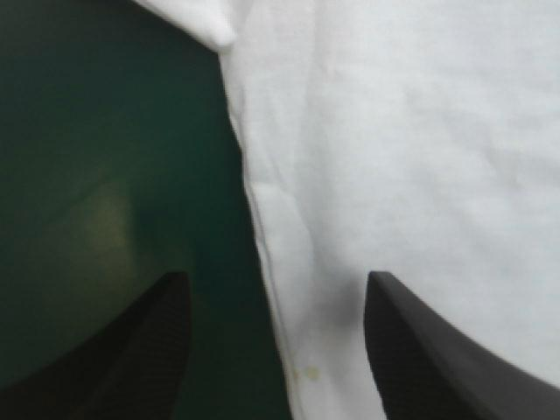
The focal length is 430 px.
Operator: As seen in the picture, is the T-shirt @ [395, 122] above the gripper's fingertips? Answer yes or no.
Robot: yes
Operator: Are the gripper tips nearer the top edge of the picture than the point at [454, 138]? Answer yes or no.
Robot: no
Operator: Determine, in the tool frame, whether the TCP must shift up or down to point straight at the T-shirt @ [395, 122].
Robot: up
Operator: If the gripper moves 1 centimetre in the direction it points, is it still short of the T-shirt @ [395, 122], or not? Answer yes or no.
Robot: yes
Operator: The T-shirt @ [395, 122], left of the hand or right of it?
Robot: right
